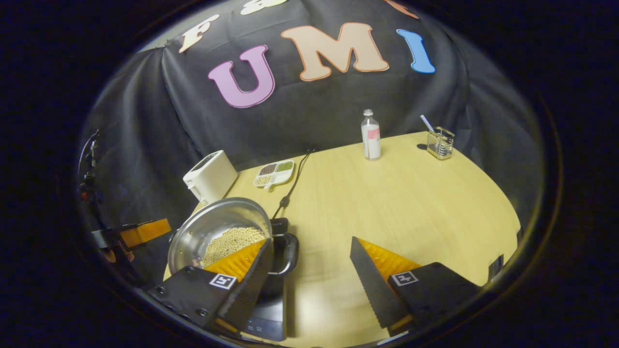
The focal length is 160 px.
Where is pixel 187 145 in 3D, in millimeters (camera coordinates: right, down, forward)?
(-648, -199, 616)

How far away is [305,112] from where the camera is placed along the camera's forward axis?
1.907ft

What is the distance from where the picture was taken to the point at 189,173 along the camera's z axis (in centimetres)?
43.2

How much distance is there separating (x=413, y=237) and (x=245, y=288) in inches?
12.33

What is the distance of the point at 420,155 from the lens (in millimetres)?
468

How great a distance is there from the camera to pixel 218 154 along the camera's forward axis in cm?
53.6

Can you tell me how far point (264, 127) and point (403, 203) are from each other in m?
0.610

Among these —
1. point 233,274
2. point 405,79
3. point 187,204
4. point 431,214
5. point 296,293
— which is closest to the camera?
point 233,274

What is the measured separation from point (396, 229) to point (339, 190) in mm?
209

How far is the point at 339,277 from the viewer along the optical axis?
0.227 meters

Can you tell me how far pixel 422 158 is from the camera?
1.476 feet

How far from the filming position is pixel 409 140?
57.8cm

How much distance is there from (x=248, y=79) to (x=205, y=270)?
66.6 centimetres

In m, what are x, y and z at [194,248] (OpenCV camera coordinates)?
(-0.299, 0.207, 0.280)

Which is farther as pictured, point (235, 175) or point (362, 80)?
point (235, 175)

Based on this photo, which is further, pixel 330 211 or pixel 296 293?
pixel 330 211

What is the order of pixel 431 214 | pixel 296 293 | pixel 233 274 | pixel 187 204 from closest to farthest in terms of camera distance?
1. pixel 233 274
2. pixel 296 293
3. pixel 431 214
4. pixel 187 204

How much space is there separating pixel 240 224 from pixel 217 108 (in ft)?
1.861

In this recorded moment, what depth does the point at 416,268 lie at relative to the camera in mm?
67

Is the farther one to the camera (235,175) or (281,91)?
(235,175)

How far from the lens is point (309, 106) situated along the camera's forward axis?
0.560 metres

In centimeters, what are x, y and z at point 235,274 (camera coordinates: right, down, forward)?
(-5.0, 7.4, 7.7)

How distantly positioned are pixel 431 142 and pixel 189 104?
1044mm
